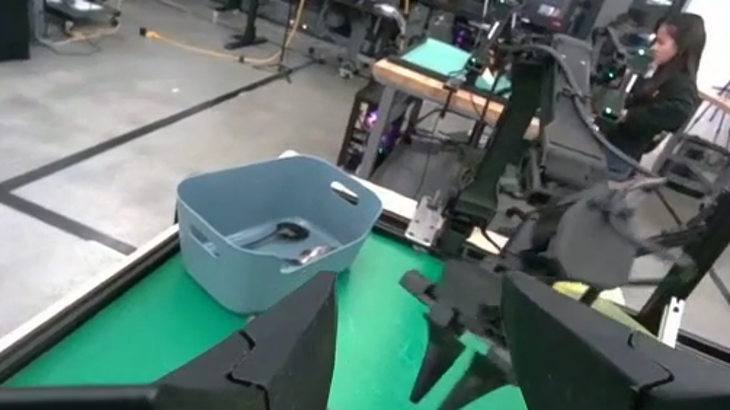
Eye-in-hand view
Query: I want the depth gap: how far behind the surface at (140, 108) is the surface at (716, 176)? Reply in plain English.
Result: It's 0.97 m farther away.
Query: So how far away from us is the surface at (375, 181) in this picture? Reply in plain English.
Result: 2.47 m.
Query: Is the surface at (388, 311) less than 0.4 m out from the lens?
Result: nope
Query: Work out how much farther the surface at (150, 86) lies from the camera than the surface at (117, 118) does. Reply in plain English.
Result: Roughly 0.49 m.
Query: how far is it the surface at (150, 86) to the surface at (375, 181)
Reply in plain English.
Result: roughly 1.74 m
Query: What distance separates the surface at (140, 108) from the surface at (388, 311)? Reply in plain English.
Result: That's roughly 2.65 m.
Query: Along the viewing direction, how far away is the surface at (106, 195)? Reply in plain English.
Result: Around 2.05 m.
